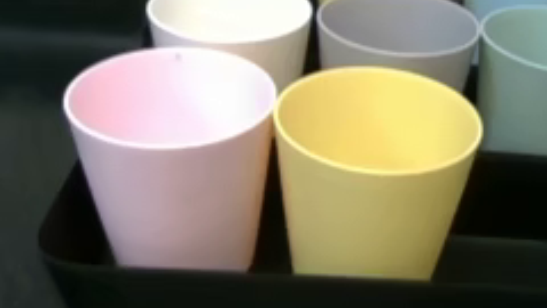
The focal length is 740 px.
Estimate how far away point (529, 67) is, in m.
0.318
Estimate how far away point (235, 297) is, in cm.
26.6
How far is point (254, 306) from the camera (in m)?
0.269
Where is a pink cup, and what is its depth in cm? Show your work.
Pixel: (172, 160)
Endpoints: (79, 155), (268, 161)
Span in pixels = √((268 − 79)² + (161 − 155)²) = 189 px
Actual span ≈ 6.6 cm
Depth = focal length × actual span / span in pixels = 740 × 6.6 / 189 = 25.8 cm
